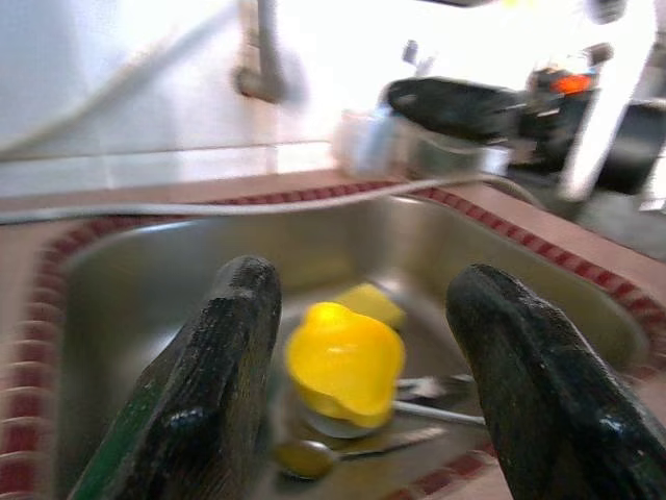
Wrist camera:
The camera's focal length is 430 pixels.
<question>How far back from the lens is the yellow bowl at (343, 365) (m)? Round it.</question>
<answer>Roughly 0.38 meters.</answer>
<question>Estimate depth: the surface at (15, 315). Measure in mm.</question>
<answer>244 millimeters or so.</answer>
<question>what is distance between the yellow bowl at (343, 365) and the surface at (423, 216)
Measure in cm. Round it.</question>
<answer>I get 21 centimeters.</answer>
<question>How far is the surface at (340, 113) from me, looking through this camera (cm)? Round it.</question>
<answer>50 centimeters.</answer>
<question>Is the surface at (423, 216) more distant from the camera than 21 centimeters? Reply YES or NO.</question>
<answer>YES.</answer>
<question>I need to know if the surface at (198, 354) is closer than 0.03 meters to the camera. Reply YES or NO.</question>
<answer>NO.</answer>
